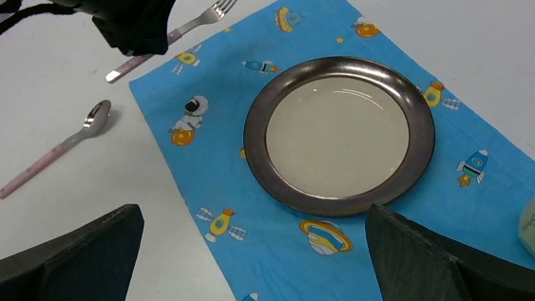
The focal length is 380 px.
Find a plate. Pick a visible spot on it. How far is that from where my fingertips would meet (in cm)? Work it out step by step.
Where the fingertips would meet: pixel (251, 211), depth ≈ 14.9 cm
Plate: pixel (340, 136), depth ≈ 46.2 cm
Ahead = object depth − fingertip depth = 46.2 − 14.9 = 31.3 cm
Right of the fingertips ≈ 11.0 cm
Down from the fingertips ≈ -4.9 cm
Distance = √(ahead² + right² + down²) = √(31.3² + 11.0² + (-4.9)²) = 33.5 cm
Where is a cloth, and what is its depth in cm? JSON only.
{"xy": [297, 270], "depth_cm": 40.6}
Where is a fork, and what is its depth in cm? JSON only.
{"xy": [219, 9], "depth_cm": 50.6}
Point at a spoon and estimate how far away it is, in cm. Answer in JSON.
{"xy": [97, 118], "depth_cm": 54.3}
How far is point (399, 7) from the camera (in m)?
0.56
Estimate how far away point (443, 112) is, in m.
0.46
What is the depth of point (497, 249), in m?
0.38
